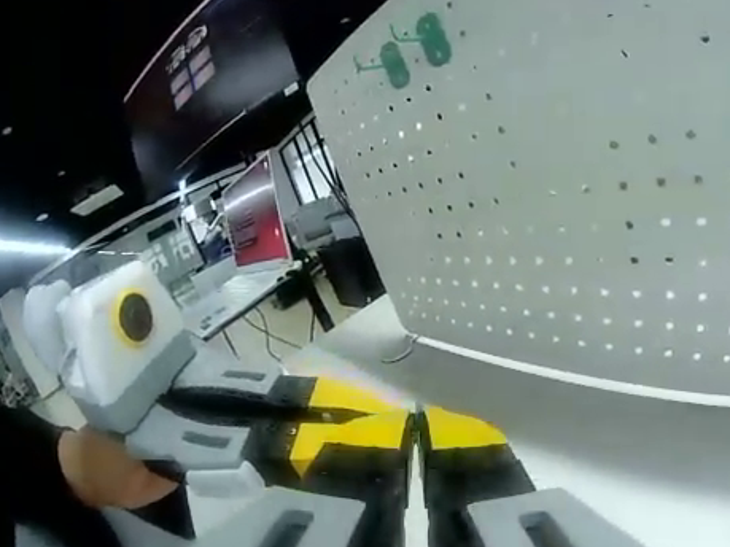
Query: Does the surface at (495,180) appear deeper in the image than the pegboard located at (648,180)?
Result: yes
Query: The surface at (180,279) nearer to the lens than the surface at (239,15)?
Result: no
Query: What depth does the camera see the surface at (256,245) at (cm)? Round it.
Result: 79 cm
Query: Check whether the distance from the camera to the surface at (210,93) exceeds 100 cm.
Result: no
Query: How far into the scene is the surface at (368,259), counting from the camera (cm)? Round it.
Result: 267 cm
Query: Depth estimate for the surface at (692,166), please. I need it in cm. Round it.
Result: 11 cm
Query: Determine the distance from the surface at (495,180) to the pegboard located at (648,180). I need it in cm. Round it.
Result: 12 cm
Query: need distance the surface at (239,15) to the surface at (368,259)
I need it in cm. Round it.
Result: 223 cm
